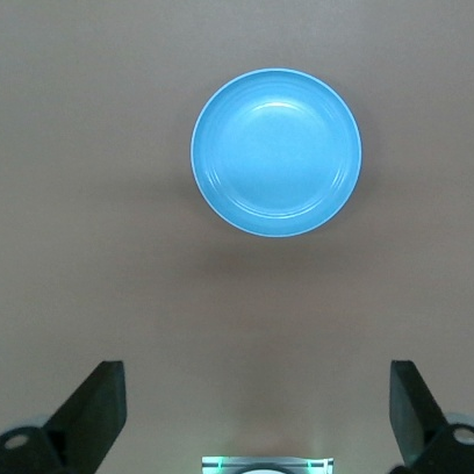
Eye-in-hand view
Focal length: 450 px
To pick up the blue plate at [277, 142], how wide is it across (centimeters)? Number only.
19.6
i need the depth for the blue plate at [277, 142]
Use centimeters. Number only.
53.9
